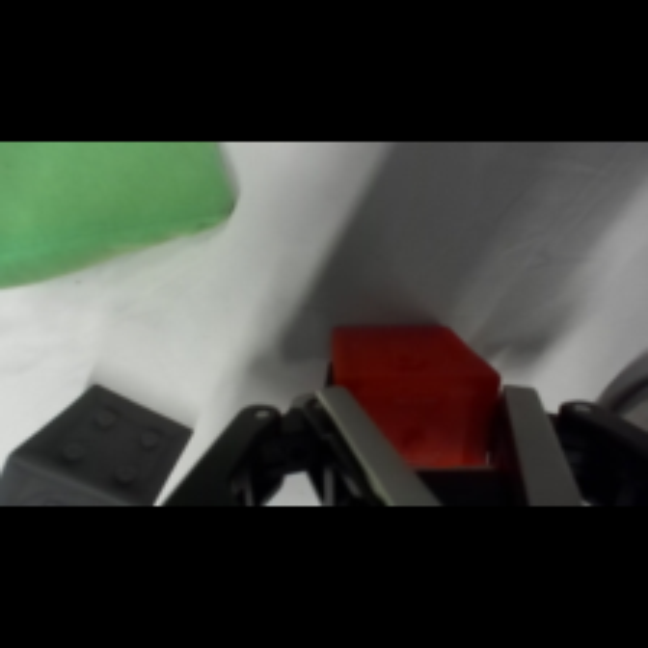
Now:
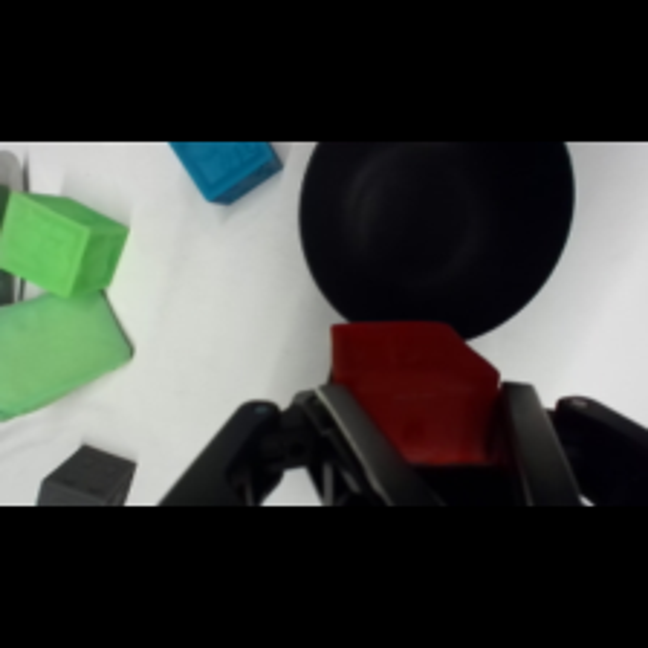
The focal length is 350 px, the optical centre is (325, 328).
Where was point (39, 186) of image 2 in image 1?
out of view
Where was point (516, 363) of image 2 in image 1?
out of view
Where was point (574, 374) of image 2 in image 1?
out of view
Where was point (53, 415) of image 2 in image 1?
[37, 318]
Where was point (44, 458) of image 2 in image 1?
[12, 400]
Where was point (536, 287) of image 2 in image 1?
out of view
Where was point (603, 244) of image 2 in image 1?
out of view
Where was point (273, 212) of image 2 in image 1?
out of view
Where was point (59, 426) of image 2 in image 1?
[47, 343]
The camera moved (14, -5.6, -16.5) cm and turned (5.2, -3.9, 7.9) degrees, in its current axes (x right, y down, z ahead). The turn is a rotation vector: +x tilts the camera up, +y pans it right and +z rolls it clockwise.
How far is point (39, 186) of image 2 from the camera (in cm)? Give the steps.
Match in image 1: out of view, so can't triangulate
Depth ≈ 28.6 cm
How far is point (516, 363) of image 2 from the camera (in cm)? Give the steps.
Match in image 1: out of view, so can't triangulate
Depth ≈ 31.8 cm
